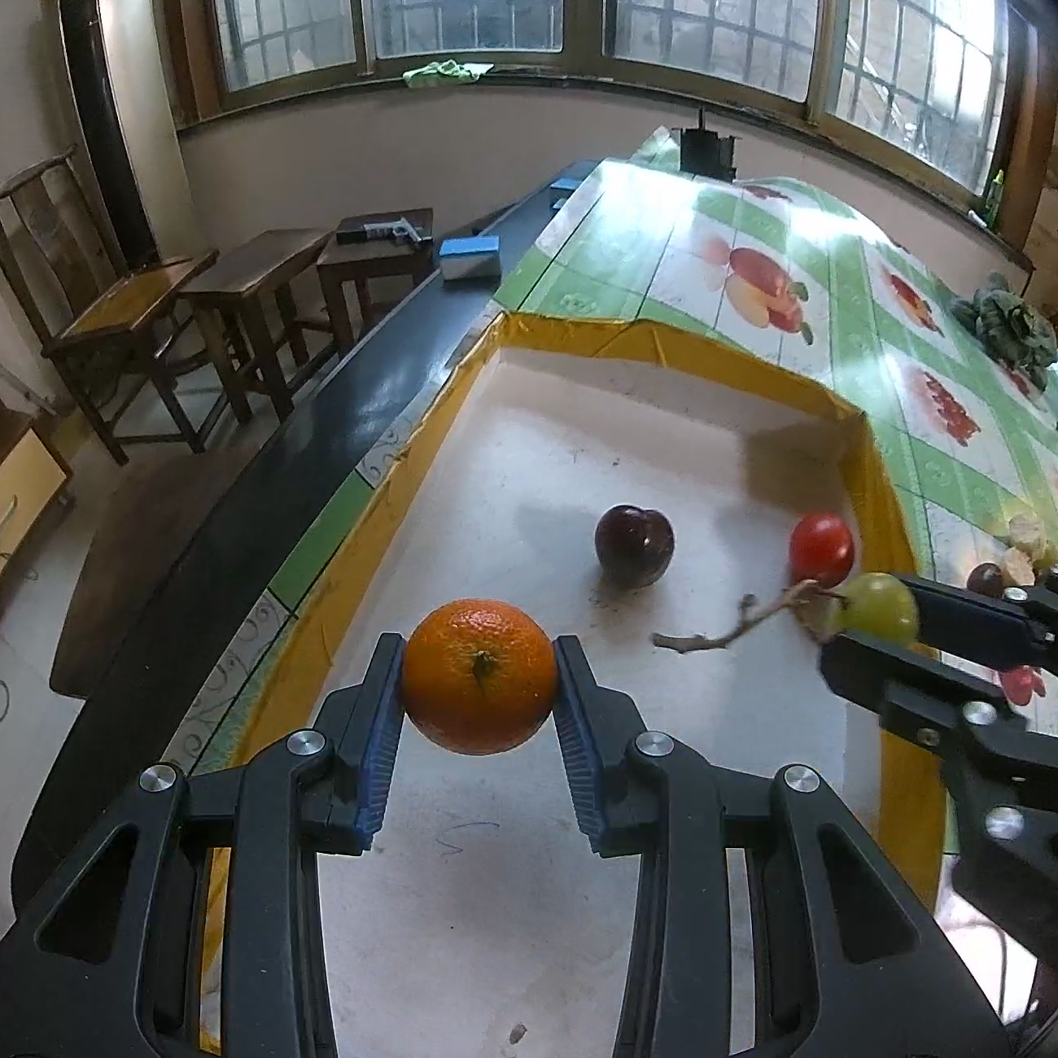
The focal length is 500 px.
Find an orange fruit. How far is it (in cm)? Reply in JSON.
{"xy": [480, 674], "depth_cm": 9.9}
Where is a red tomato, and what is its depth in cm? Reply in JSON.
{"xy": [819, 541], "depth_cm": 16.1}
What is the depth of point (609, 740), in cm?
8.2
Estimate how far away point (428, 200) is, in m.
1.239
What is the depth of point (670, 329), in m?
0.199
